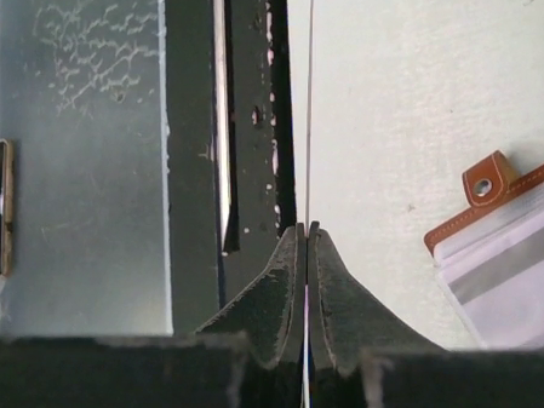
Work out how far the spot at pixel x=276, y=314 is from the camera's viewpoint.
8.8 cm
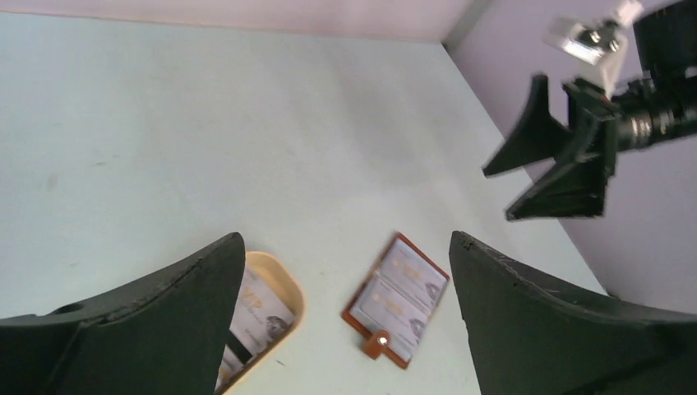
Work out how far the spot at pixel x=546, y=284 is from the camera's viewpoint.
9.0 cm
